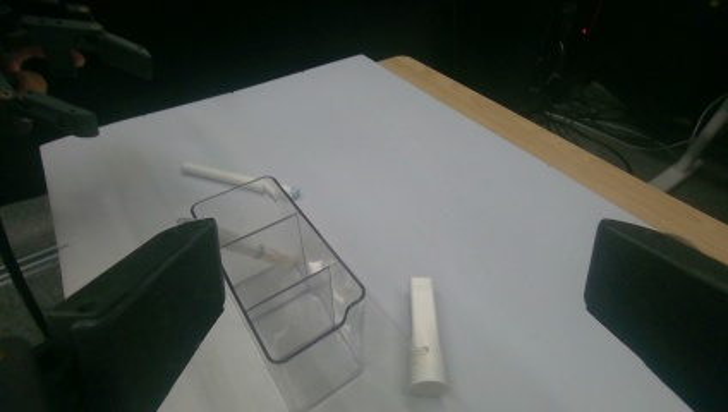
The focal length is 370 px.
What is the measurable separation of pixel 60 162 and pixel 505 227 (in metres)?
0.512

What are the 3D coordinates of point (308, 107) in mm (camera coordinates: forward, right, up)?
(544, -81, 144)

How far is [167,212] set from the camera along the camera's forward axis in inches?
15.21

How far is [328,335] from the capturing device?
20.6cm

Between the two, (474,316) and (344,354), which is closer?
(344,354)

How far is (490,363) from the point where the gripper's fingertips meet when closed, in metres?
0.219

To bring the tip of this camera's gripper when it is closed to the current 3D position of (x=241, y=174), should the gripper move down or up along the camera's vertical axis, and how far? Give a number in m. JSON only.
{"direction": "up", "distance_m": 0.043}

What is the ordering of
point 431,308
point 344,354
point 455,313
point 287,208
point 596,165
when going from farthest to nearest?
point 596,165, point 455,313, point 431,308, point 287,208, point 344,354

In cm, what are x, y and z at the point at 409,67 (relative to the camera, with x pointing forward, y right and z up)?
(68.5, 8.4, 25.4)

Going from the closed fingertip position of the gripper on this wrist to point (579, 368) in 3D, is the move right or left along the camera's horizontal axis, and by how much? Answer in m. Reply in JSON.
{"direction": "right", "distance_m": 0.153}

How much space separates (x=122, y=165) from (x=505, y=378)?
45.5 centimetres

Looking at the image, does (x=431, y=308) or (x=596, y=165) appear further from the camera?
(x=596, y=165)

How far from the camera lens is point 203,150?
0.463 meters

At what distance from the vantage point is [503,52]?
58.62 inches

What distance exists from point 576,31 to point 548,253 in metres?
1.958

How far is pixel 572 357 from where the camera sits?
0.284 metres

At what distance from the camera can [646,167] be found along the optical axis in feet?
5.249

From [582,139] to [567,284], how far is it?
5.500 feet

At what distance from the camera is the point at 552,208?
0.402 m

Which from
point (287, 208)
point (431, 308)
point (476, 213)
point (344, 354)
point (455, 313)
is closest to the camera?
point (344, 354)

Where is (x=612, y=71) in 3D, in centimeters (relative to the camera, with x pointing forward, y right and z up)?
(185.4, 124.4, 67.4)

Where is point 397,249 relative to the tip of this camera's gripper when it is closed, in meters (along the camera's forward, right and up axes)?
(0.245, 0.023, -0.036)

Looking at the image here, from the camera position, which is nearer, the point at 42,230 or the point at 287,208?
the point at 287,208

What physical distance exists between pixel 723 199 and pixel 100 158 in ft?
6.551

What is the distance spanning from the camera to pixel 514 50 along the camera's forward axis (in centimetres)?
150.7

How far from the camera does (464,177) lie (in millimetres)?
437

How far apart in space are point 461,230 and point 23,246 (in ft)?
4.462
